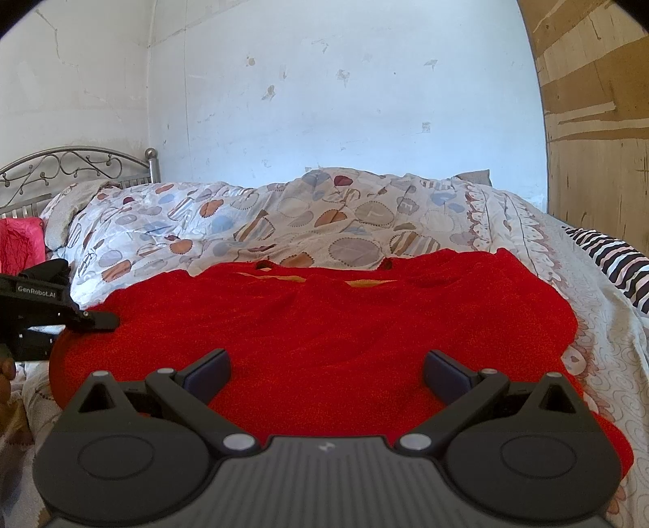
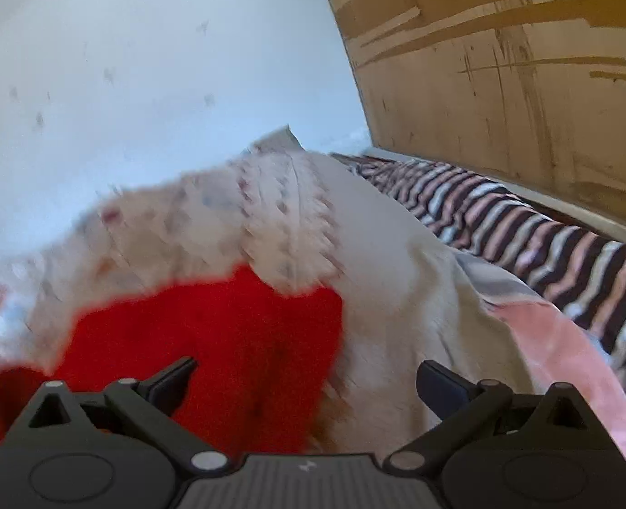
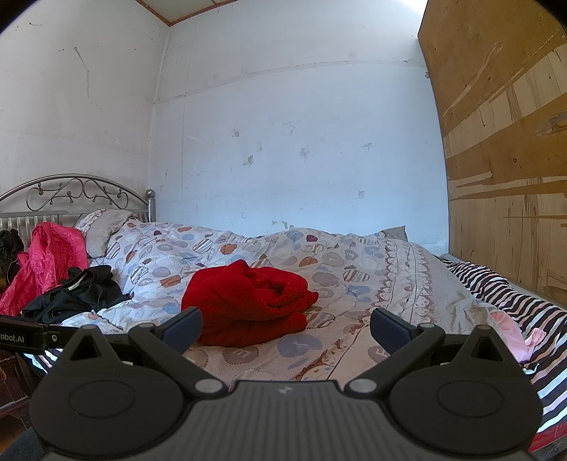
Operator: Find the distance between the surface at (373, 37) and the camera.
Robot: approx. 1474 millimeters
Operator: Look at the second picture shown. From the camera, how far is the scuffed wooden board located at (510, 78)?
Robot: approx. 530 millimeters
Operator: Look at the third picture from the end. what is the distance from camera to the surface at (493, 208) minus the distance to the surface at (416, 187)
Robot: approx. -135 millimeters
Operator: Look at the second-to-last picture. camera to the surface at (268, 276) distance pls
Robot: approx. 341 millimeters
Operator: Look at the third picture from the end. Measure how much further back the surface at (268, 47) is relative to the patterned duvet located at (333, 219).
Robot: approx. 724 millimeters
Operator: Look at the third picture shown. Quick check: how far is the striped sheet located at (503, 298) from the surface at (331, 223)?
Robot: approx. 1306 millimeters
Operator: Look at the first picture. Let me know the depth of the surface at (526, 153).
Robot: approx. 1093 millimeters
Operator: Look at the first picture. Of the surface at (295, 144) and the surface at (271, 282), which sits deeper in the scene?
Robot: the surface at (295, 144)
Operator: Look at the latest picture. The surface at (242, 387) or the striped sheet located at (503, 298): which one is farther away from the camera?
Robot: the striped sheet located at (503, 298)
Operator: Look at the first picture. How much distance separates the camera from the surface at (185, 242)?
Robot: approx. 562 millimeters
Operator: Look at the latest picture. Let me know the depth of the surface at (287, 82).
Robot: approx. 1692 millimeters
